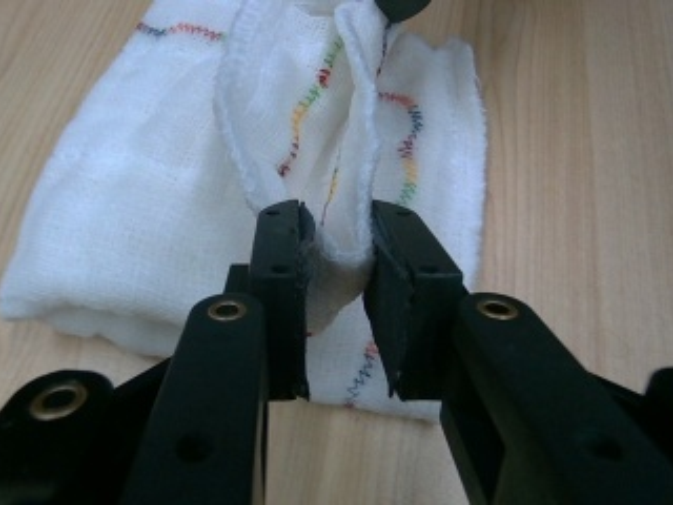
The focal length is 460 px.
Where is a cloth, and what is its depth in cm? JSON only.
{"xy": [263, 102], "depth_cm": 11.0}
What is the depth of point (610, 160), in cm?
16.9
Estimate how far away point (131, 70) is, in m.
0.154
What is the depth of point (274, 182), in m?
0.109
